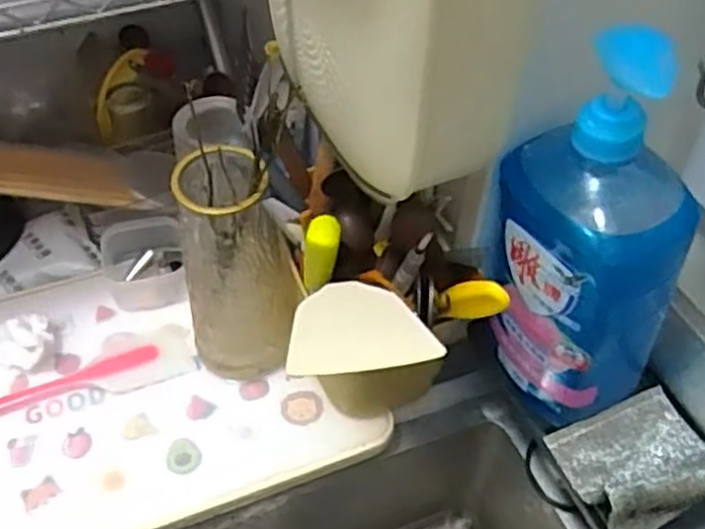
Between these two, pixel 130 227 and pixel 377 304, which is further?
pixel 130 227

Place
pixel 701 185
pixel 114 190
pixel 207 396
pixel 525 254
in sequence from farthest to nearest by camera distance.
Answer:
pixel 114 190, pixel 207 396, pixel 701 185, pixel 525 254

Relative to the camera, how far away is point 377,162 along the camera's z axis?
0.414m

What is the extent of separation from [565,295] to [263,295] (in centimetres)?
23.8

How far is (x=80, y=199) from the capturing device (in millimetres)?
707

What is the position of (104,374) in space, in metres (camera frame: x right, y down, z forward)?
(-0.219, 0.097, 0.641)

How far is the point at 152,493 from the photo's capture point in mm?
579

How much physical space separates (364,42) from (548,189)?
14.1 centimetres

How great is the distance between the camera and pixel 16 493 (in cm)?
57.3

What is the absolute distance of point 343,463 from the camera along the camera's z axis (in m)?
0.606

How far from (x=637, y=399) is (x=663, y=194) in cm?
19.5

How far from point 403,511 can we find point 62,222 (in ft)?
1.542

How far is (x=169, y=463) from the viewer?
1.953 feet

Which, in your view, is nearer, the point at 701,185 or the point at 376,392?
the point at 701,185

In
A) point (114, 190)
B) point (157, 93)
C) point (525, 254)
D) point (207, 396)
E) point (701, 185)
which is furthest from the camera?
point (157, 93)

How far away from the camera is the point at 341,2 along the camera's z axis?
364 millimetres

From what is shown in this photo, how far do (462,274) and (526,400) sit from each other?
0.406ft

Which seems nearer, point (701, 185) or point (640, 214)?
point (640, 214)

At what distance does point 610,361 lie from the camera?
48.2 centimetres

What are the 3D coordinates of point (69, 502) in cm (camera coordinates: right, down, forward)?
(-22.3, 18.8, 57.2)

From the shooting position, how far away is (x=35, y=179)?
69.3cm

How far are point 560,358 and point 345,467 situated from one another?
0.712 ft

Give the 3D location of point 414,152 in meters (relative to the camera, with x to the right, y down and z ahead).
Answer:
(0.033, -0.060, 0.395)
